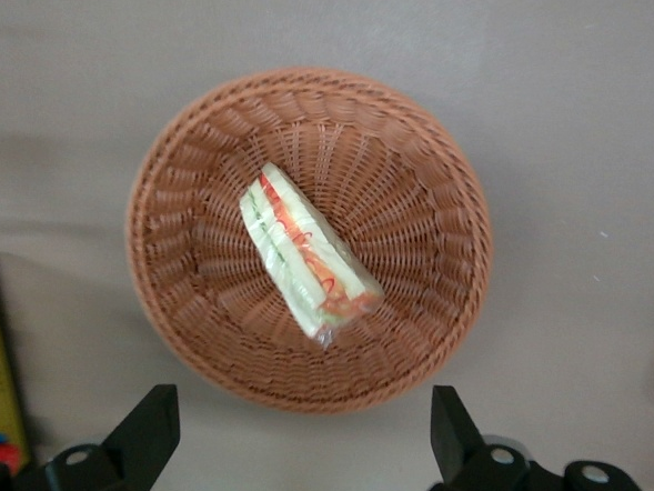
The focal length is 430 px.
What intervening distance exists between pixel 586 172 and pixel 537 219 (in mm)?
54

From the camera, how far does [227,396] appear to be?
1.527 feet

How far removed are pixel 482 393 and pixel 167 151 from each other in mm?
378

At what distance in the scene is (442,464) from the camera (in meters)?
0.13

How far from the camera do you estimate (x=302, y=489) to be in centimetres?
50.5

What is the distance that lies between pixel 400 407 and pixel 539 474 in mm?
372

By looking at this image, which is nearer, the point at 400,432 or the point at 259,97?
the point at 259,97

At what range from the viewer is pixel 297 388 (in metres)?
0.40

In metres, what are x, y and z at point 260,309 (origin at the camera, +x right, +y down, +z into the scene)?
(-0.062, 0.060, 0.407)

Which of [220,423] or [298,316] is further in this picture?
[220,423]

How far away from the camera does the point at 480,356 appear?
0.42 meters

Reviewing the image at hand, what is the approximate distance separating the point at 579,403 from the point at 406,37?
397mm

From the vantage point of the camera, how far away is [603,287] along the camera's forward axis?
391 mm

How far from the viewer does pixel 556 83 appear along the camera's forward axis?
1.105 feet

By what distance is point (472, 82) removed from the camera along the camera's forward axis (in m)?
0.34

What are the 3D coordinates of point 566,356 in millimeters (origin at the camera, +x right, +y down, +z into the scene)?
(239, 110, 418)

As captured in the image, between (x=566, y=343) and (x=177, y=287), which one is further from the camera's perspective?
(x=566, y=343)
